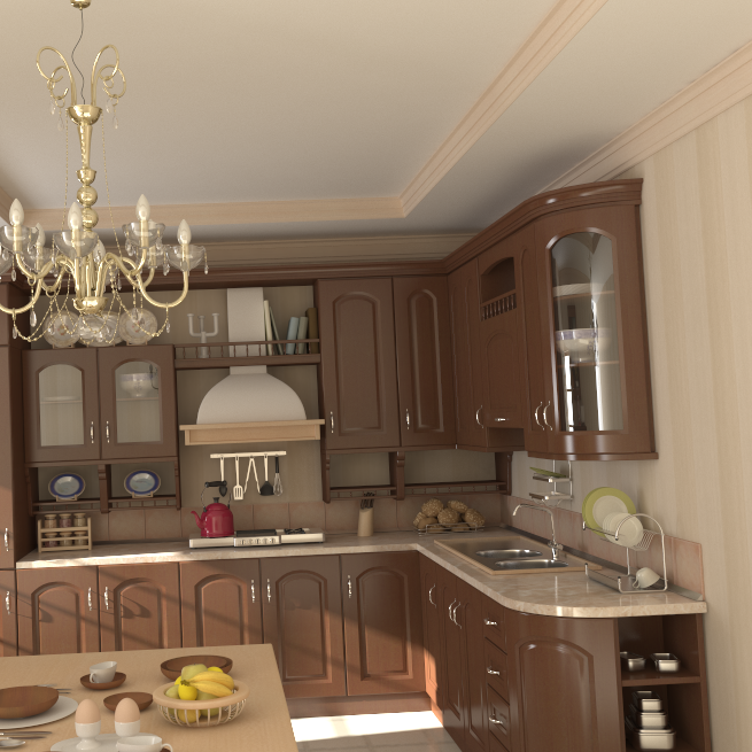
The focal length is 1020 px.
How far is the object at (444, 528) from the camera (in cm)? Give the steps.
Opposite edges: (418, 529), (483, 528)
True size: about 35.7 cm
Size in the image = sqrt((483 - 418)^2 + (529 - 528)^2) = 65 px
Depth = focal length * true size / size in the image = 1020 * 35.7 / 65 = 560.2 cm
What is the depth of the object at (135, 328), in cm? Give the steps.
Opposite edges: (117, 326), (157, 326)
True size: about 21.8 cm
Size in the image = 157 - 117 = 40 px
Depth = focal length * true size / size in the image = 1020 * 21.8 / 40 = 555.9 cm
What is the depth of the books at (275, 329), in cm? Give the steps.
Opposite edges: (271, 308), (282, 354)
True size: about 26.3 cm
Size in the image = sqrt((282 - 271)^2 + (354 - 308)^2) = 47 px
Depth = focal length * true size / size in the image = 1020 * 26.3 / 47 = 570.8 cm
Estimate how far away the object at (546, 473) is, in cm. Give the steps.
Opposite edges: (529, 468), (567, 476)
True size: about 17.3 cm
Size in the image = sqrt((567 - 529)^2 + (476 - 468)^2) = 39 px
Depth = focal length * true size / size in the image = 1020 * 17.3 / 39 = 452.5 cm
